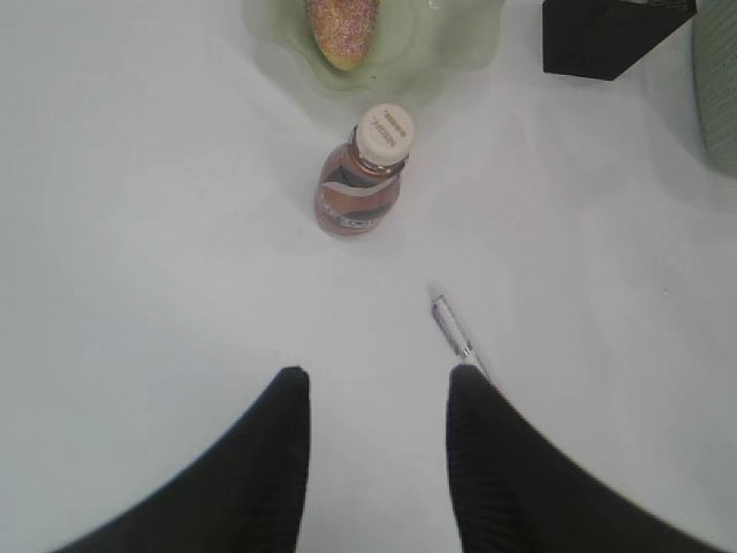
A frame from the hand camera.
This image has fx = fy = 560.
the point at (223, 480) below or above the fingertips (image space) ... Below.
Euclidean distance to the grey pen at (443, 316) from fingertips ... 34.7 cm.
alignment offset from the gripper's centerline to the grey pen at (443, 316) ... Right 5.7 cm / down 13.8 cm.
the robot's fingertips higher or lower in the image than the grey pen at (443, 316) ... Lower.
